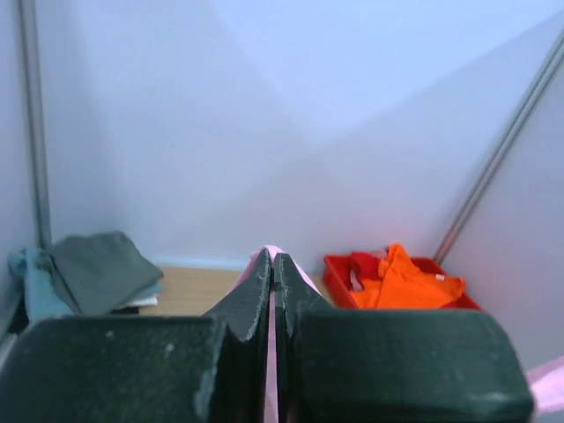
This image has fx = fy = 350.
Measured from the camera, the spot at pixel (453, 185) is 1.065 metres away.
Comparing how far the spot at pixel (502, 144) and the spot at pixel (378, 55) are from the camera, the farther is the spot at pixel (502, 144).
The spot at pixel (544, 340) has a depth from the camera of 0.854 metres.
